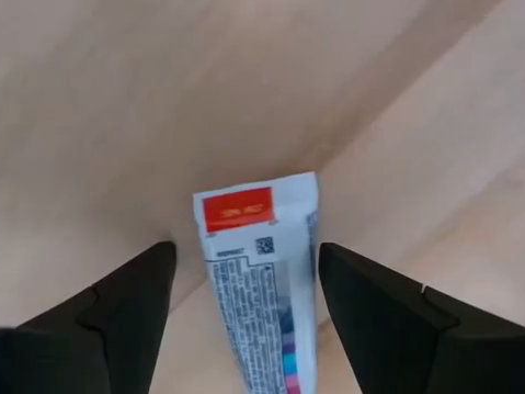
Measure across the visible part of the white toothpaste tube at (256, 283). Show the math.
True size ≈ 3.0 cm
Endpoints: (210, 283), (314, 283)
Apparent size = 314 - 210 = 104 px
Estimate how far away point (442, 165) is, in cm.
10.6
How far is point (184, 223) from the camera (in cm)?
10.5
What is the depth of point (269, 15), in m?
0.084
